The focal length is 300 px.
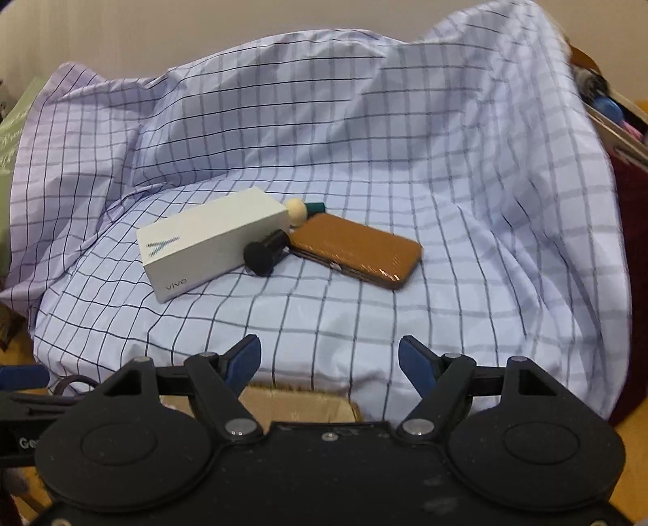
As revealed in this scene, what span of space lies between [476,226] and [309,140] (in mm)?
324

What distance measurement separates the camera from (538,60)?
302 mm

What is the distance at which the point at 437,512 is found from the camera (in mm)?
33

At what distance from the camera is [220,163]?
53.8 centimetres

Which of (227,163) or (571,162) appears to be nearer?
(571,162)

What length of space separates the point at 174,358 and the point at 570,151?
463 mm

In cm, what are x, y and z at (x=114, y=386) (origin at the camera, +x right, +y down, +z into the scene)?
(-6.1, 3.4, 6.4)

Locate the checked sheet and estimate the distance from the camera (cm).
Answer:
[445,202], 44.0 cm

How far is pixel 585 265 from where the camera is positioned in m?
0.21

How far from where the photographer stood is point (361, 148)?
1.621 feet

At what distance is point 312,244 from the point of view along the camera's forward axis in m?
0.35

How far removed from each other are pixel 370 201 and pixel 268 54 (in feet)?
1.07

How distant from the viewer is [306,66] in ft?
1.45

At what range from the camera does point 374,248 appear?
0.34 m

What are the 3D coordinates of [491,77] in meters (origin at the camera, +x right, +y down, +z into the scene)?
(0.270, -0.318, 0.385)

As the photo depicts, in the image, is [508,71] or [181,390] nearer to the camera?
[181,390]

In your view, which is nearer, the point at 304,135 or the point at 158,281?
the point at 158,281

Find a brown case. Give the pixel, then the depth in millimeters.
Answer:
(357, 251), 341 millimeters

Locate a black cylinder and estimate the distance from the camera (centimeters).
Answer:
(265,251), 33.4 centimeters

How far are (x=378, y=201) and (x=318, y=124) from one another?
179 mm

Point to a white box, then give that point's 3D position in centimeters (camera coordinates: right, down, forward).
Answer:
[202, 242], at (-14.0, -2.6, 30.6)
